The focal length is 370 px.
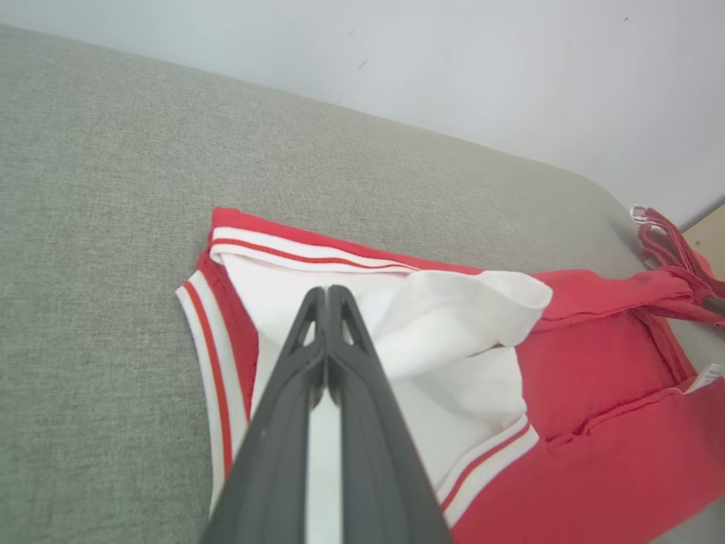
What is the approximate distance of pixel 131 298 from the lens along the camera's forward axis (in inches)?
5.96

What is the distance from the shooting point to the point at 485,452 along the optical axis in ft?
0.62

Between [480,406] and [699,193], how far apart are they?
50.38 inches

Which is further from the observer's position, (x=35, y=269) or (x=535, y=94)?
(x=535, y=94)

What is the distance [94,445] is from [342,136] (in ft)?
0.98

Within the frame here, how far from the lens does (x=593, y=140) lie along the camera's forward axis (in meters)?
0.81

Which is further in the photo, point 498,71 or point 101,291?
point 498,71

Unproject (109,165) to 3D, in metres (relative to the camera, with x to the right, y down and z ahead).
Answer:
(-0.142, -0.061, 0.190)

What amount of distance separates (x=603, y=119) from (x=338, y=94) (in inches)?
21.78

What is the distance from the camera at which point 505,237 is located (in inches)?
13.29

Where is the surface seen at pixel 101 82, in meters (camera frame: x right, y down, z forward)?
(-0.183, -0.134, 0.237)

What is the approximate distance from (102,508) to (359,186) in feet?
0.81

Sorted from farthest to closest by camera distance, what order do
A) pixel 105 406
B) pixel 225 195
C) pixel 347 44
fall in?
1. pixel 347 44
2. pixel 225 195
3. pixel 105 406

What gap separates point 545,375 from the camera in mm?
239

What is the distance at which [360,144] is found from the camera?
34.0 cm

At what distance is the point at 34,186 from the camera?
0.16m

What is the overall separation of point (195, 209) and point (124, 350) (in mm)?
90

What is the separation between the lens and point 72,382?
0.404 feet

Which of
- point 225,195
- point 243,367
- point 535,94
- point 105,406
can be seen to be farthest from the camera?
point 535,94

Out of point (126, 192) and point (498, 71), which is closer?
point (126, 192)

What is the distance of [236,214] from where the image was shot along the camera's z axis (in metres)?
0.20

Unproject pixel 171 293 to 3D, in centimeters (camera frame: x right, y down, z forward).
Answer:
(-8.9, 1.0, 16.1)

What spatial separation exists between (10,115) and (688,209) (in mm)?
1493
